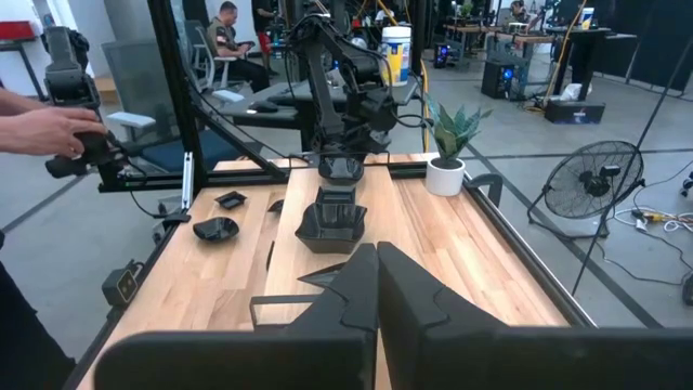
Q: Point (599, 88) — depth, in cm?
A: Roughly 519.3 cm
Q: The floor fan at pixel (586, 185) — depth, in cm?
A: Roughly 206.0 cm
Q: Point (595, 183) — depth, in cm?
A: Roughly 203.4 cm
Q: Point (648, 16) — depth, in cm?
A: Roughly 432.0 cm
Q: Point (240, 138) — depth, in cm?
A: Roughly 94.4 cm
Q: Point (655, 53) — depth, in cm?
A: Roughly 466.2 cm
